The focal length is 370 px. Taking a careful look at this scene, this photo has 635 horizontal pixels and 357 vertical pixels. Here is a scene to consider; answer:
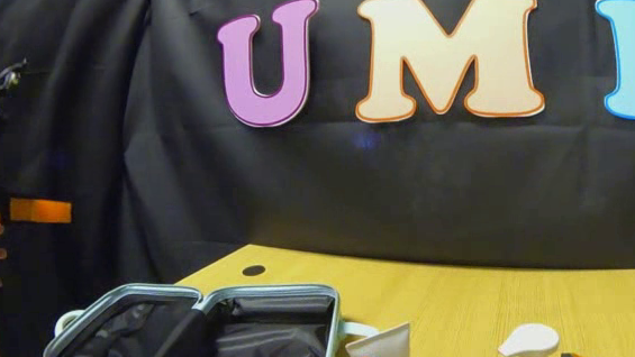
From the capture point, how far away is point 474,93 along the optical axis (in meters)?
0.63

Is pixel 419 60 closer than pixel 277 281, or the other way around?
pixel 419 60

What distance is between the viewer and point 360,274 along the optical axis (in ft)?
2.47

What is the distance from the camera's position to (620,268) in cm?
51.9

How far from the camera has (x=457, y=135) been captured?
654 mm

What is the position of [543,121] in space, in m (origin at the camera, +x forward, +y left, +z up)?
(0.567, -0.409, 0.131)

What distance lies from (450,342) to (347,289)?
27.4cm

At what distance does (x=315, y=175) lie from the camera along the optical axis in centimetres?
83.1

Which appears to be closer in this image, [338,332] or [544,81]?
[338,332]

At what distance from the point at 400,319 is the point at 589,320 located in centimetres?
32.0

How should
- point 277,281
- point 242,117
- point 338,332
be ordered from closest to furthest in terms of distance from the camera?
point 338,332 < point 277,281 < point 242,117

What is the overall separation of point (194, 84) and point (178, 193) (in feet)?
1.18

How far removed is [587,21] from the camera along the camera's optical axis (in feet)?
1.64

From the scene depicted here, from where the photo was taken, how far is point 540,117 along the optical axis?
1.866 ft

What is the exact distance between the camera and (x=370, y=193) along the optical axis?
0.78m

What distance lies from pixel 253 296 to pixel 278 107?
0.46 m

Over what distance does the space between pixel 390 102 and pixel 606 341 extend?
633 millimetres

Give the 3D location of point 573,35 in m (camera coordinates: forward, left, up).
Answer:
(0.518, -0.455, 0.340)

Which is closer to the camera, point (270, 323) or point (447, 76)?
point (270, 323)

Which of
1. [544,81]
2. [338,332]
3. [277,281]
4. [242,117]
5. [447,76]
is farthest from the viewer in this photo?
[242,117]

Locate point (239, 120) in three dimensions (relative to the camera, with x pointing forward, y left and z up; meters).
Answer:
(0.891, 0.205, 0.161)

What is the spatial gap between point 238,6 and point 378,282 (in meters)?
0.86

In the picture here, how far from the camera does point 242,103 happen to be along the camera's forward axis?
0.87 meters
